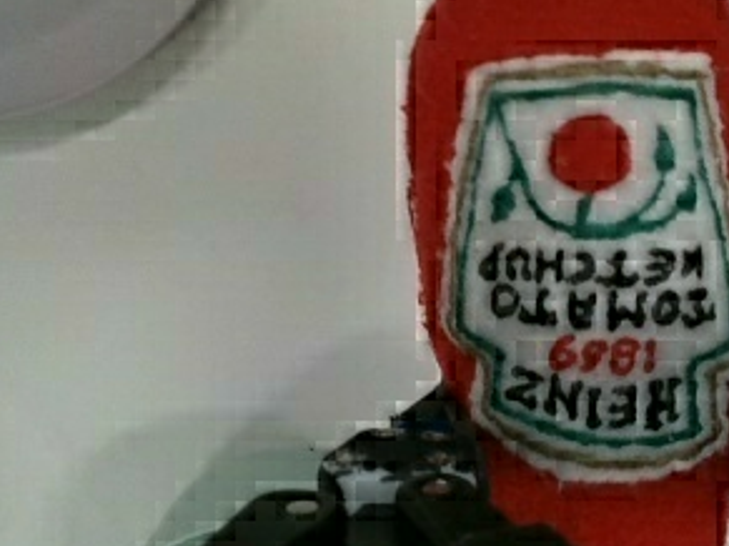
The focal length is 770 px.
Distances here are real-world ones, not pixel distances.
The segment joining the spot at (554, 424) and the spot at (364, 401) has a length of 16.1 cm.
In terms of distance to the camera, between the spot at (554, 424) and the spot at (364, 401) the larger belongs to the spot at (364, 401).
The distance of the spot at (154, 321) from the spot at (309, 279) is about 6.4 cm.
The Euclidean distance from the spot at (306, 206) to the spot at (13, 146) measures 12.3 cm.
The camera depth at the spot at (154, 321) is 31.4 cm.
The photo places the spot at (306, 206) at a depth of 30.9 cm.
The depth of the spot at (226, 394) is 30.7 cm.
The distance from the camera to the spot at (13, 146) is 32.9 cm.
